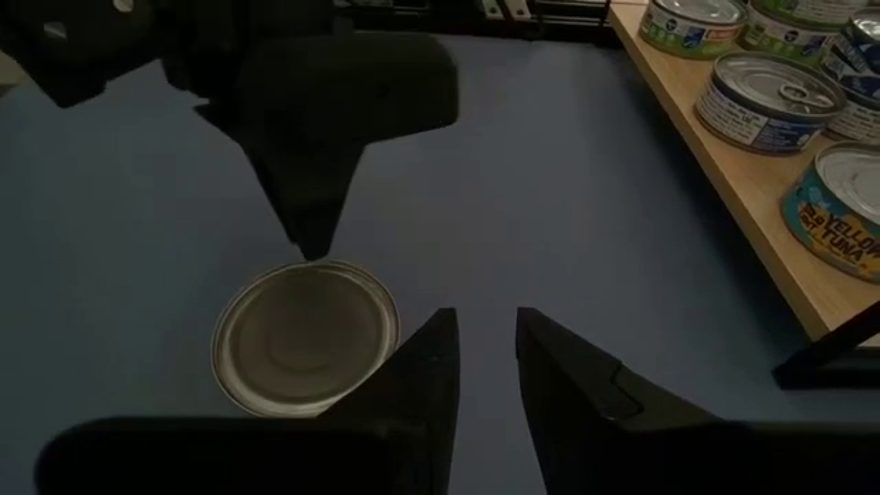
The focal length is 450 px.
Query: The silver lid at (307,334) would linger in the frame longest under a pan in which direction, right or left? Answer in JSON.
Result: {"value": "left"}
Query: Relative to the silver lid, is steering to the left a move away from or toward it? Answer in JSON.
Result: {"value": "toward"}
